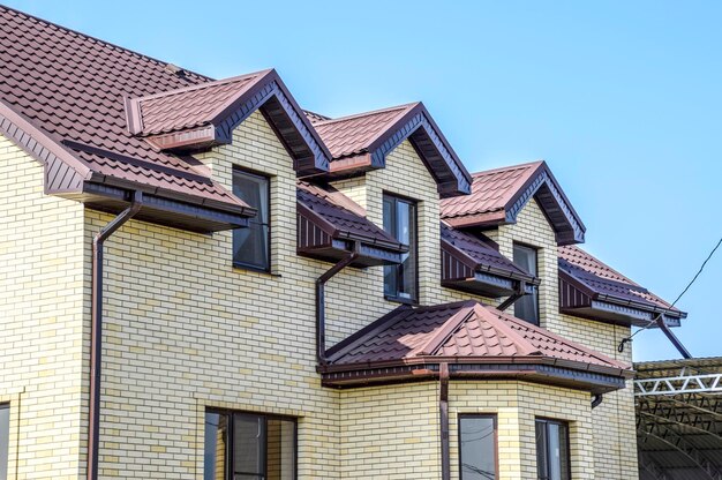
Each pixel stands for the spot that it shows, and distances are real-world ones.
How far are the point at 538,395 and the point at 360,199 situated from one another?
12.3 feet

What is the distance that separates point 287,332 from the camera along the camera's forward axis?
693 inches

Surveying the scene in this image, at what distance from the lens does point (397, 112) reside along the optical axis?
66.0ft

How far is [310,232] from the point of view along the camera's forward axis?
17922 mm

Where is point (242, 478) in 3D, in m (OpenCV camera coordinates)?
(-1.40, 2.81, 16.83)

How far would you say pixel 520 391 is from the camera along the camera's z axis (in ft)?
56.8

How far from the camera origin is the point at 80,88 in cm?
1761

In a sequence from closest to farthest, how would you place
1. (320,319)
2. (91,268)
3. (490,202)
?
(91,268) < (320,319) < (490,202)

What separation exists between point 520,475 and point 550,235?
6.97 metres

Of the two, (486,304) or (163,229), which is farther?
(486,304)

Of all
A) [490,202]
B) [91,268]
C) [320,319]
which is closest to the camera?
[91,268]

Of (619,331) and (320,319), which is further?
(619,331)

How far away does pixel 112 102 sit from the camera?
17844 mm

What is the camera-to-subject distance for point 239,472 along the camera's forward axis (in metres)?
16.8

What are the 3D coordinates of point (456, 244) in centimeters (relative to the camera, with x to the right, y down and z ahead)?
(139, 6, 2075)

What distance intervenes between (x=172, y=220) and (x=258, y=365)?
218 centimetres

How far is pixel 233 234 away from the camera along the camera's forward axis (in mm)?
17359

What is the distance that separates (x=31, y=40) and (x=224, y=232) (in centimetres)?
385

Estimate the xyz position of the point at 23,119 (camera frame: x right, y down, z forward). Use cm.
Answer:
(-367, -131, 1548)

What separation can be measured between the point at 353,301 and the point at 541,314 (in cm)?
487

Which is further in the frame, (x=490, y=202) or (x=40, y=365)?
(x=490, y=202)

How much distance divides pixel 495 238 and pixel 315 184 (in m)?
3.51

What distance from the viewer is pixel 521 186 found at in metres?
22.1
